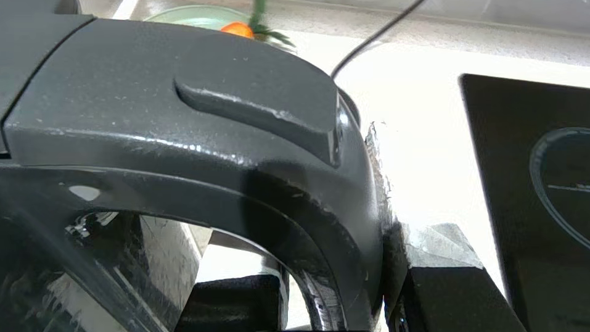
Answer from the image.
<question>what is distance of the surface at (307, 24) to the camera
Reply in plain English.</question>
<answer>It's 57.1 centimeters away.</answer>
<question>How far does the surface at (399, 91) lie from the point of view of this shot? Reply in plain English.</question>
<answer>54.2 centimeters from the camera.</answer>
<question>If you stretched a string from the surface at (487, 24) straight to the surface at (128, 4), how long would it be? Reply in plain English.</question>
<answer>roughly 51.2 centimeters</answer>
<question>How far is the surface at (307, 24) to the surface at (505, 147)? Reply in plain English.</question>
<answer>It comes to 31.1 centimeters.</answer>
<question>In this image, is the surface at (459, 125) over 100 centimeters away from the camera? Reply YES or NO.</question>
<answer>NO</answer>
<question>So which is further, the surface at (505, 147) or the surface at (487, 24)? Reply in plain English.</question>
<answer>The surface at (487, 24) is further.</answer>
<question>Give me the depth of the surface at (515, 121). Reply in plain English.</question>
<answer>Its depth is about 52.1 centimeters.</answer>
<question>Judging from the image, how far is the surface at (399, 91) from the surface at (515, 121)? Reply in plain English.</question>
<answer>Looks like 15.4 centimeters.</answer>
